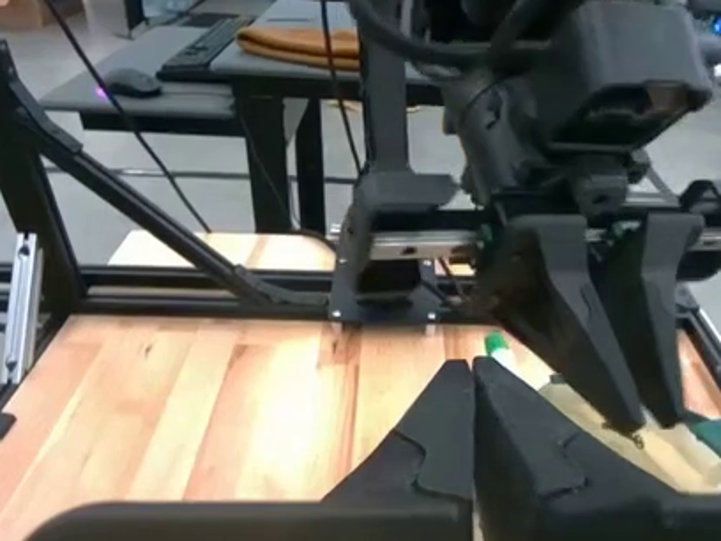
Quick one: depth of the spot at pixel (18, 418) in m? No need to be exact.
0.56
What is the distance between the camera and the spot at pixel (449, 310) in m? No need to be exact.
0.67
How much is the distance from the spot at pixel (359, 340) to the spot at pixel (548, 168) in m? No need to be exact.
0.45
